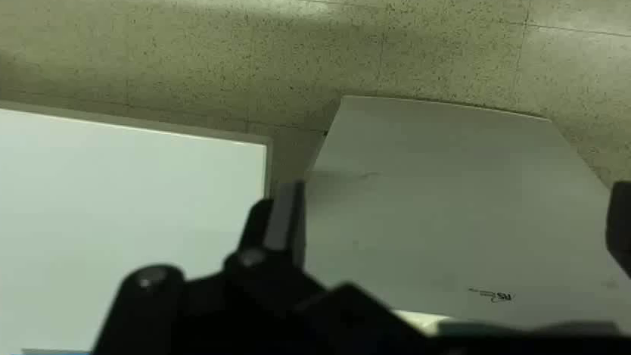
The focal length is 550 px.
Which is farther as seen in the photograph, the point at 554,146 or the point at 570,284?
the point at 554,146

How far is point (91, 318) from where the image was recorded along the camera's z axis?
75.1 centimetres

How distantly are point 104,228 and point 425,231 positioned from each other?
0.389 meters

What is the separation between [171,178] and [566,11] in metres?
0.923

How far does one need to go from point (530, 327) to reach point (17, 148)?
23.61 inches

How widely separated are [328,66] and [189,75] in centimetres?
35.4

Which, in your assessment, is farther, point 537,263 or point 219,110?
point 219,110

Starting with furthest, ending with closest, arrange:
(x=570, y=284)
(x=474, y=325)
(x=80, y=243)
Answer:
(x=80, y=243), (x=570, y=284), (x=474, y=325)

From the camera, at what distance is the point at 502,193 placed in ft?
2.652

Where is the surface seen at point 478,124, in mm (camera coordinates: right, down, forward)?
(343, -111, 1142)

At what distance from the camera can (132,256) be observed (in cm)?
70.4

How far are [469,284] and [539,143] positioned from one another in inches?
22.33

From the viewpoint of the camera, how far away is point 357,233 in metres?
0.669

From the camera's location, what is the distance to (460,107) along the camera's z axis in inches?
49.77

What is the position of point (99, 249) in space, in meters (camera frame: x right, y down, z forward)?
(-0.264, 0.087, 0.710)

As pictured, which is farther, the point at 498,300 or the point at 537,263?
the point at 537,263

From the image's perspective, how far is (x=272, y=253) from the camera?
0.393ft

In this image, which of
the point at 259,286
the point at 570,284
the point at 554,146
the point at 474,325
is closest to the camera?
the point at 259,286

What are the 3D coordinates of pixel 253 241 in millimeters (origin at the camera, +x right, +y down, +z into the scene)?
(-14, 14, 129)

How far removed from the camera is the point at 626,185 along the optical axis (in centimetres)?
14.9

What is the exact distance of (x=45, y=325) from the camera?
771mm

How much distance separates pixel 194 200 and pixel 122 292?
561 millimetres

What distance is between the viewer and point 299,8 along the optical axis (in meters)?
1.264
